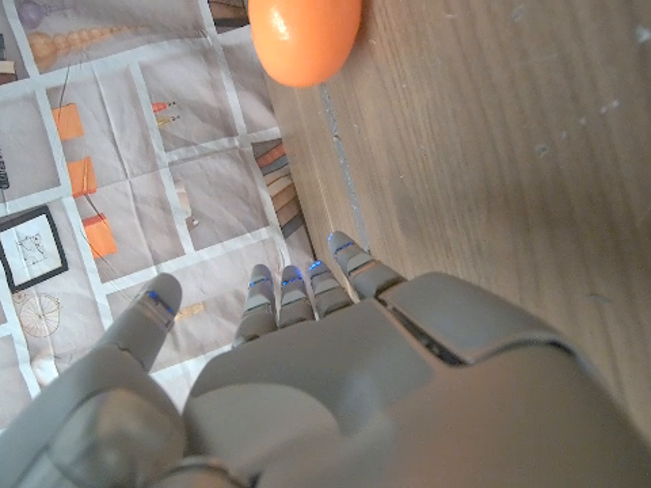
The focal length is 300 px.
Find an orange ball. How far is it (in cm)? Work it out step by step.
Position in the image: (305, 29)
Edge pixels: (254, 43), (353, 43)
Apparent span = 353 - 254 = 99 px
Physical span ≈ 6.2 cm
Distance from the camera = focal length * physical span / apparent span = 300 * 6.2 / 99 = 18.8 cm
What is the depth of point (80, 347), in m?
0.489
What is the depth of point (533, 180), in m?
0.117
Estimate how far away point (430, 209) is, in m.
0.185
